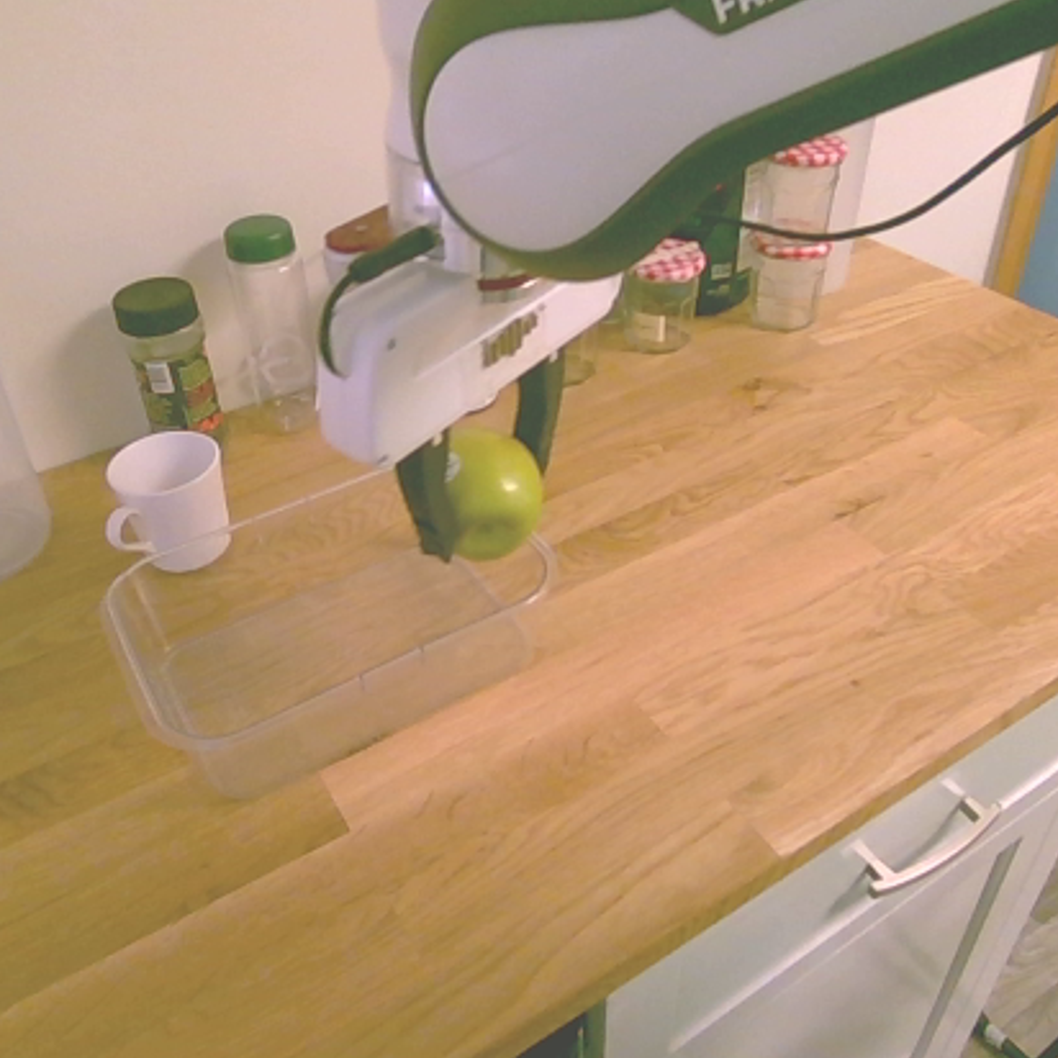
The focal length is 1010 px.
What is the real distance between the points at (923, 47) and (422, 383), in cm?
25.6
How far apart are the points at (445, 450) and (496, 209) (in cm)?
21.1
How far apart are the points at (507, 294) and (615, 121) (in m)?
0.18
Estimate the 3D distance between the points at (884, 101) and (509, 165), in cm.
10.0
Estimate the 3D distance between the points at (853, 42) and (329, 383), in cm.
25.4
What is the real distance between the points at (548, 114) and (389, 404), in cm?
18.4
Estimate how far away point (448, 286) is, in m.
0.44
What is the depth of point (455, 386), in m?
0.47
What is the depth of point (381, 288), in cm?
42.3
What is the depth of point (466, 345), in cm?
46.3
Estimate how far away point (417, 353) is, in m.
0.44
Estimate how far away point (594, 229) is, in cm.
29.3
